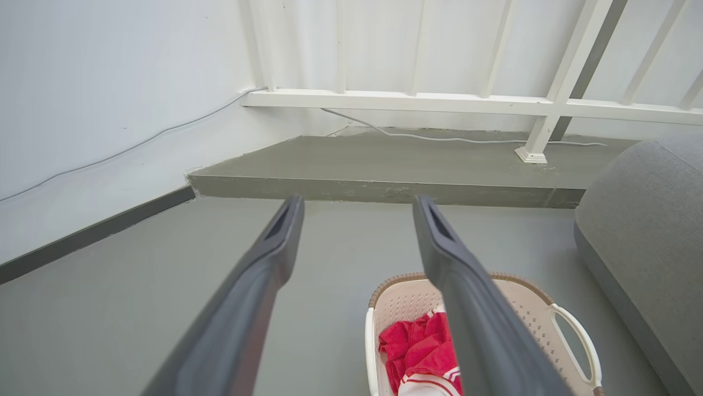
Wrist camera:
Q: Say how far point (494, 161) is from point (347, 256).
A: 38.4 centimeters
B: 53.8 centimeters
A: B
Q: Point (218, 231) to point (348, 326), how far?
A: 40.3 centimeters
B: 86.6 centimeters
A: A
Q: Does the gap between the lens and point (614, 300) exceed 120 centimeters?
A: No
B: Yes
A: A
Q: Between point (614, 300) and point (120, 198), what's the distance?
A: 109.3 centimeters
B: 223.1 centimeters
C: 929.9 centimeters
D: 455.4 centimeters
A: A
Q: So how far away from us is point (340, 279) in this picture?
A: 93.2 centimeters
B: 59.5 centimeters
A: B
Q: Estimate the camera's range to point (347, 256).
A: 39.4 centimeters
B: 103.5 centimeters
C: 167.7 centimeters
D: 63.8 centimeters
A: D
